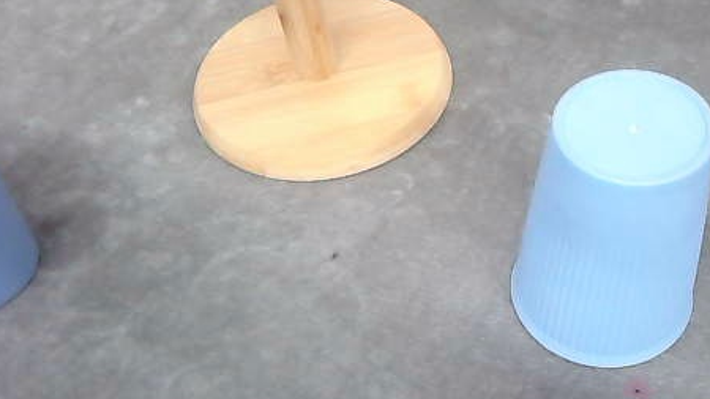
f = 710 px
Query: Estimate the matte blue ribbed cup @ column 616, row 215's real width, not how big it looks in the image. [inches] Answer in a sentence.
Result: I'd say 2.6 inches.
Query: distance camera the matte blue ribbed cup @ column 616, row 215
[inches] Answer in a sentence.
Result: The camera is 9.7 inches from the matte blue ribbed cup @ column 616, row 215.
